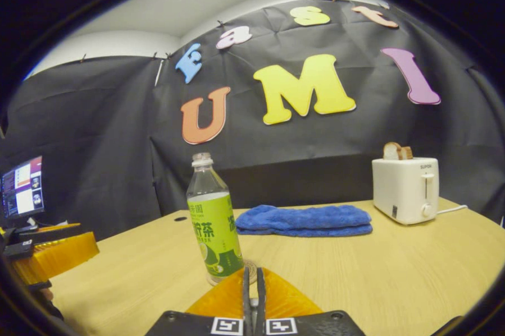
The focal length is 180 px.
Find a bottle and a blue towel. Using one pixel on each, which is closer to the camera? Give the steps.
Bottle: pixel (206, 193), depth ≈ 21.6 cm
Blue towel: pixel (334, 220), depth ≈ 35.2 cm
Compare the depths: 21.6 < 35.2
Closer: bottle
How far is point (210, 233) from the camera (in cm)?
21.7
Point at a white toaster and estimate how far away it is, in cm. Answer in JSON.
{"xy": [404, 176], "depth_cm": 27.9}
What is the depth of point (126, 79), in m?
0.768
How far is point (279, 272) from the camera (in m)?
0.249
